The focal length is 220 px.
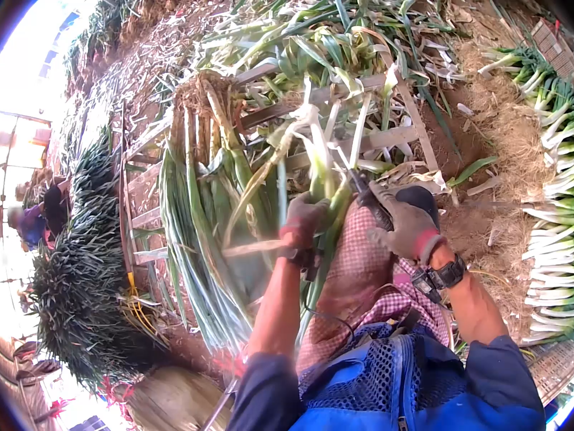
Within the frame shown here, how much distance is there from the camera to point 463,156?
647 mm

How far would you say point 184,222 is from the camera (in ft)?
1.88

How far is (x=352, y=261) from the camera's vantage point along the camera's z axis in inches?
15.89

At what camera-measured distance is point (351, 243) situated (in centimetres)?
41.4

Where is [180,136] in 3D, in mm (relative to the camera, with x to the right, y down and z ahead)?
(-336, -247, 598)

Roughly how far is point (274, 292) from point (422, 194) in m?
0.35

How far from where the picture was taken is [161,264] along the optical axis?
1078 mm

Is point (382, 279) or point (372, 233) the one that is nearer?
point (372, 233)

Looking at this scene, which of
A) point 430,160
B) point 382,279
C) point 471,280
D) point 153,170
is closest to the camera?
point 471,280

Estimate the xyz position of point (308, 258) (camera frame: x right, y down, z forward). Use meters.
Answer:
(0.040, 0.083, 0.414)

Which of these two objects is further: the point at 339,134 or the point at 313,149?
the point at 339,134

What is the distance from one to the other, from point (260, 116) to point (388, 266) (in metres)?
0.52

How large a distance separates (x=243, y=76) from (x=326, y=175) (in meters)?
0.45

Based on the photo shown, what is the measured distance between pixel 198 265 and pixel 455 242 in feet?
3.02

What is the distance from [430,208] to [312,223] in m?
0.25

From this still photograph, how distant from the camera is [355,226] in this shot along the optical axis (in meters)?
0.42

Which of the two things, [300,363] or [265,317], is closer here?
[265,317]

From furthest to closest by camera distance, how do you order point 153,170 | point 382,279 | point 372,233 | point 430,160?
point 153,170 > point 430,160 > point 382,279 > point 372,233

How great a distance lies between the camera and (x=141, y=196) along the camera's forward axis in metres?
1.11

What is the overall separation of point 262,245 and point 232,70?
79.5 centimetres

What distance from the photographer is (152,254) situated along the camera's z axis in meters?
0.70

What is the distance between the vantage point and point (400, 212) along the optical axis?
322 millimetres

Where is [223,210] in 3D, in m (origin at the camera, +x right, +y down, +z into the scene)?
(-0.166, -0.013, 0.563)
